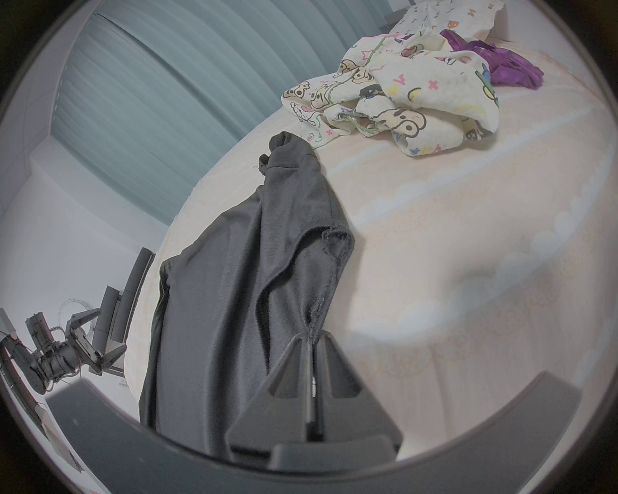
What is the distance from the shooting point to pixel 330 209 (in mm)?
121

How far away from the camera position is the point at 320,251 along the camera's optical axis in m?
0.110

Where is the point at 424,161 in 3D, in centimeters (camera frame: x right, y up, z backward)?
(9.5, 7.0, -10.9)

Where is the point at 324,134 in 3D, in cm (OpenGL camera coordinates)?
(2.2, 15.2, -20.0)

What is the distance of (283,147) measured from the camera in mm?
213

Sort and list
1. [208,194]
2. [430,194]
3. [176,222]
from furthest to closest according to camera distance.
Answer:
[176,222], [208,194], [430,194]

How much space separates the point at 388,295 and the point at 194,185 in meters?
2.084

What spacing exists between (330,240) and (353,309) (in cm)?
4.6

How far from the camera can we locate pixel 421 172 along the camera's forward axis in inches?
4.22

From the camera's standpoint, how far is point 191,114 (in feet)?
3.196

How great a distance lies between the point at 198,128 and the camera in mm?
1081

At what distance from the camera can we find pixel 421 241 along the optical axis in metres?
0.088

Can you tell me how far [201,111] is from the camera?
3.181 feet

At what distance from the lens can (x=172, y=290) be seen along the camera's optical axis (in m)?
0.290

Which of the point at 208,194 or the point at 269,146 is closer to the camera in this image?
the point at 269,146

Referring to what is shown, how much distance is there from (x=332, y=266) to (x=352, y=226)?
0.124ft

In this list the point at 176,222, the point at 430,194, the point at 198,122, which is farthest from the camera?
the point at 198,122

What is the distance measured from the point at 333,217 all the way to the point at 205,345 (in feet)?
0.615

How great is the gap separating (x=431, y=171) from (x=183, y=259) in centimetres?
41.5

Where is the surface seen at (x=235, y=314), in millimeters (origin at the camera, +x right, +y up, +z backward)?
(-65, -60, -136)

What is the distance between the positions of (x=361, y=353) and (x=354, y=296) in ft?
0.109

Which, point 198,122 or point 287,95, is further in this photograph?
point 198,122

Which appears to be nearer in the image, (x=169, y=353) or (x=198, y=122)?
(x=169, y=353)
